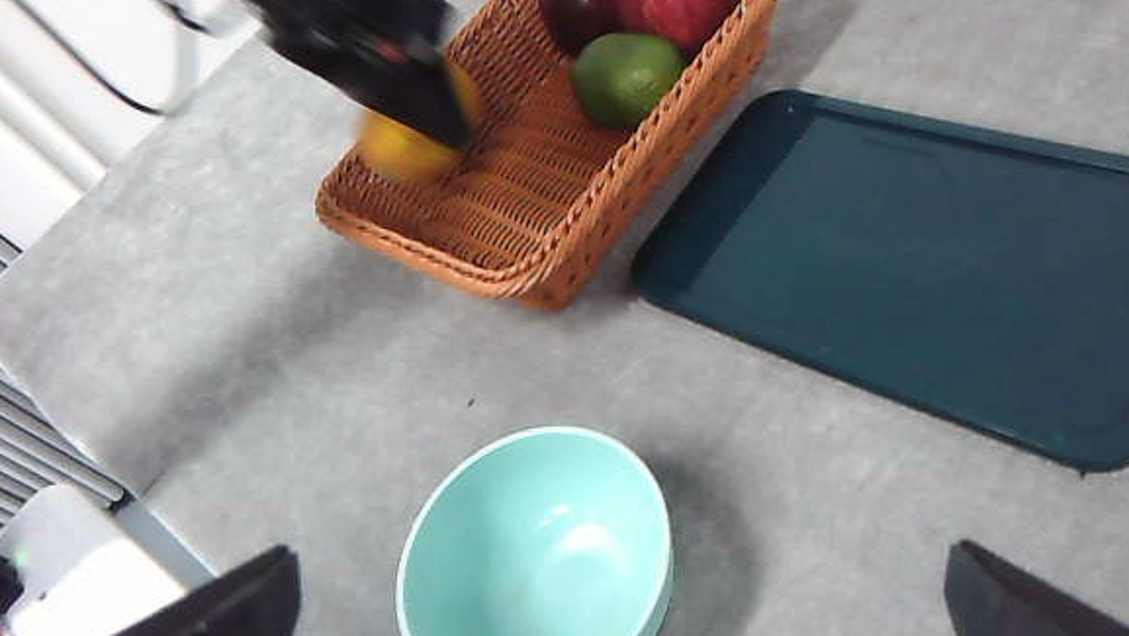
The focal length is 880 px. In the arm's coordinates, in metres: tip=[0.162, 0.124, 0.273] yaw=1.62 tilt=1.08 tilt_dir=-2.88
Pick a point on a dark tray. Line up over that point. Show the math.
Dark tray: pixel (1022, 288)
Where the gripper would land: below the picture
Offset right in the picture: about 0.106 m
Offset up in the picture: about 0.229 m
Picture right, in the arm's axes = (cos(yaw), sin(yaw)) = (cos(1.62), sin(1.62)) = (-0.049, 0.999)
Picture up, in the arm's axes = (-sin(yaw), cos(yaw)) = (-0.999, -0.049)
Move = offset right * picture right + offset up * picture up = 0.106 * (-0.049, 0.999) + 0.229 * (-0.999, -0.049) = (-0.234, 0.095) m
Target = tip + move = (0.162, 0.124) + (-0.234, 0.095) = (-0.072, 0.219) m
Distance to move = sqrt((-0.234)^2 + 0.095^2) = 0.253 m
Lined up already (within 0.02 m)? 0.253 >= 0.02, so no
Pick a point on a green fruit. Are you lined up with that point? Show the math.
Green fruit: pixel (627, 69)
Where the gripper would land: below the picture
Offset right in the picture: about -0.065 m
Offset up in the picture: about 0.393 m
Picture right, in the arm's axes = (cos(yaw), sin(yaw)) = (cos(1.62), sin(1.62)) = (-0.049, 0.999)
Picture up, in the arm's axes = (-sin(yaw), cos(yaw)) = (-0.999, -0.049)
Move = offset right * picture right + offset up * picture up = -0.065 * (-0.049, 0.999) + 0.393 * (-0.999, -0.049) = (-0.389, -0.084) m
Target = tip + move = (0.162, 0.124) + (-0.389, -0.084) = (-0.227, 0.040) m
Distance to move = sqrt((-0.389)^2 + (-0.084)^2) = 0.398 m
Lined up (within 0.02 m)? 0.398 >= 0.02, so no
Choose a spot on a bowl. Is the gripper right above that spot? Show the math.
Bowl: pixel (535, 568)
Where the gripper would land: below the picture
Offset right in the picture: about -0.136 m
Offset up in the picture: about 0.126 m
Picture right, in the arm's axes = (cos(yaw), sin(yaw)) = (cos(1.62), sin(1.62)) = (-0.049, 0.999)
Picture up, in the arm's axes = (-sin(yaw), cos(yaw)) = (-0.999, -0.049)
Move = offset right * picture right + offset up * picture up = -0.136 * (-0.049, 0.999) + 0.126 * (-0.999, -0.049) = (-0.119, -0.142) m
Target = tip + move = (0.162, 0.124) + (-0.119, -0.142) = (0.043, -0.018) m
Distance to move = sqrt((-0.119)^2 + (-0.142)^2) = 0.185 m
Lined up (within 0.02 m)? 0.185 >= 0.02, so no
